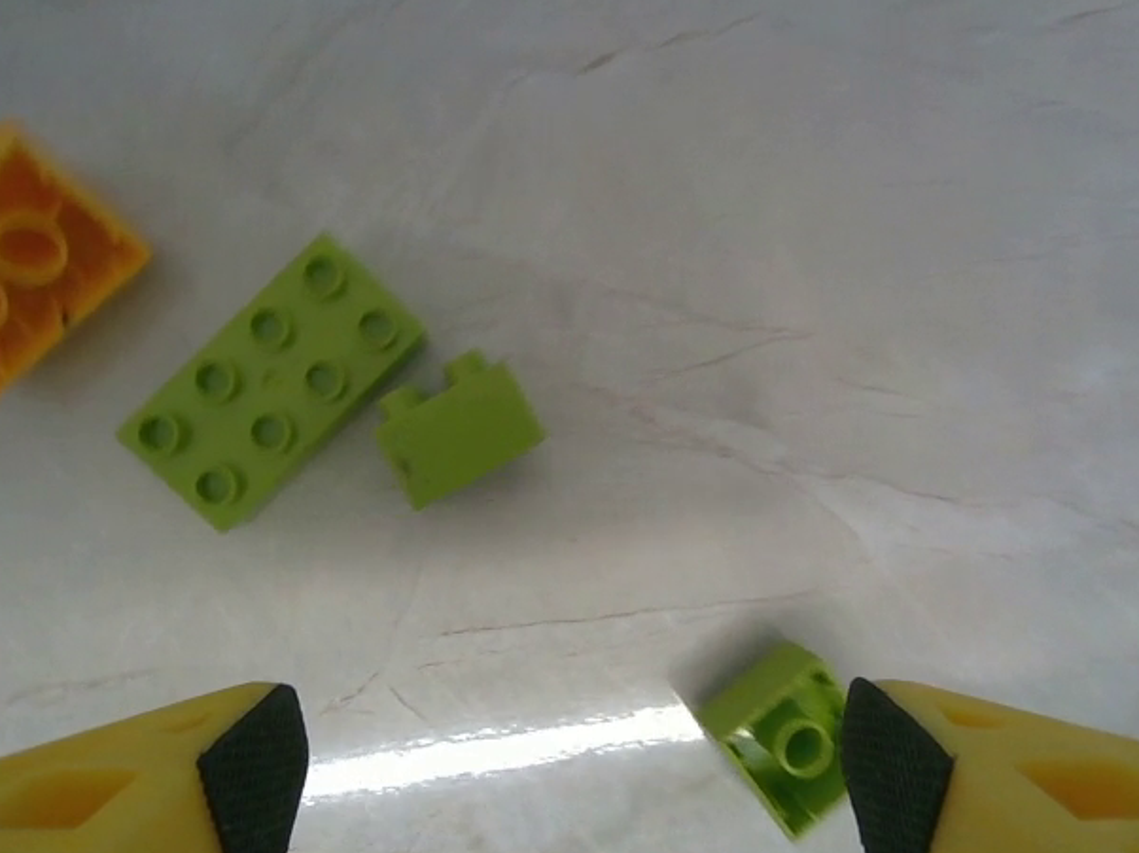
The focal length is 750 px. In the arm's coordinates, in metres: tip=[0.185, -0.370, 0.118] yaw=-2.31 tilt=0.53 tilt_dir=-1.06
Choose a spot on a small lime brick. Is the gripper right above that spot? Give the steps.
Small lime brick: at (786, 736)
Spot straight below the gripper: (499, 597)
Offset right in the image ≈ 0.064 m
Offset up in the image ≈ -0.031 m
Image right, in the arm's axes = (cos(yaw), sin(yaw)) = (cos(-2.31), sin(-2.31)) = (-0.674, -0.739)
Image up, in the arm's axes = (-sin(yaw), cos(yaw)) = (0.739, -0.674)
Move = offset right · image right + offset up · image up = 0.064 · (-0.674, -0.739) + (-0.031) · (0.739, -0.674) = (-0.066, -0.026) m
Goal = tip + move = (0.185, -0.370) + (-0.066, -0.026) = (0.119, -0.396) m
Distance to move = √((-0.066)² + (-0.026)²) = 0.071 m
Lined up (within 0.02 m)? 0.071 ≥ 0.02, so no
